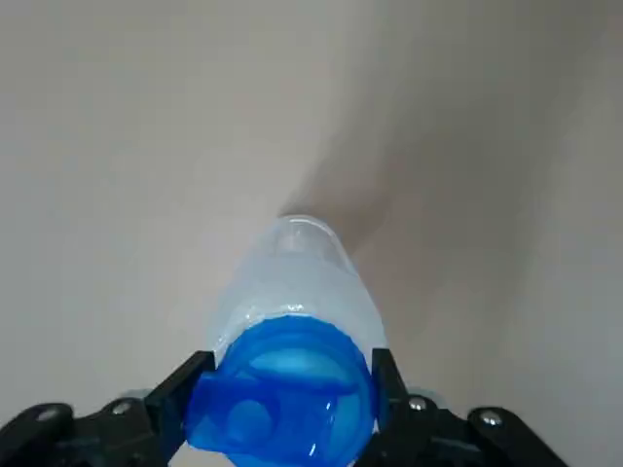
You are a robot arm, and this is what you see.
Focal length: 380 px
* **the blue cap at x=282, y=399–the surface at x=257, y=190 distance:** 23.1 cm
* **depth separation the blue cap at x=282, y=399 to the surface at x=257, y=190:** 20.6 cm
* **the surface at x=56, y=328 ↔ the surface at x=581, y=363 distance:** 50.7 cm
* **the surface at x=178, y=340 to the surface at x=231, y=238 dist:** 11.1 cm
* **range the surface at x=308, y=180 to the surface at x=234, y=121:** 8.2 cm
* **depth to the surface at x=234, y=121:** 32.6 cm
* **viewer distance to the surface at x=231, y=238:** 34.2 cm
